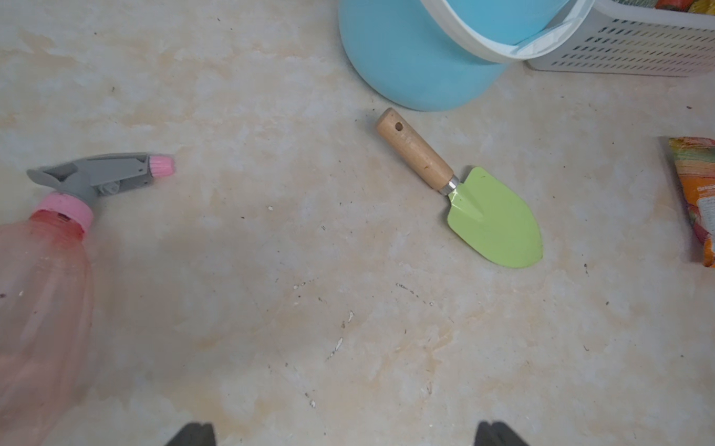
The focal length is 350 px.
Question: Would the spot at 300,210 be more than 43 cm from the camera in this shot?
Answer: No.

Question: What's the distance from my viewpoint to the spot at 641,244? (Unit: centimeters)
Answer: Around 38 cm.

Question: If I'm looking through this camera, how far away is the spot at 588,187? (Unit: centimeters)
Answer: Around 39 cm.

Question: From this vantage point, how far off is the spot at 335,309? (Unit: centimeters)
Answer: Around 27 cm.

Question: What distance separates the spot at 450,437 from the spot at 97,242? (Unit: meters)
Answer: Around 0.28 m.

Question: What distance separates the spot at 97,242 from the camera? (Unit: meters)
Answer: Around 0.23 m.

